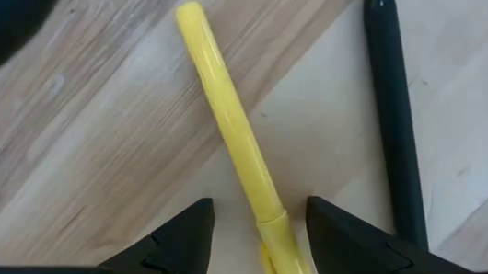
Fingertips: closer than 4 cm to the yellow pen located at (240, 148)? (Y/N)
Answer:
Y
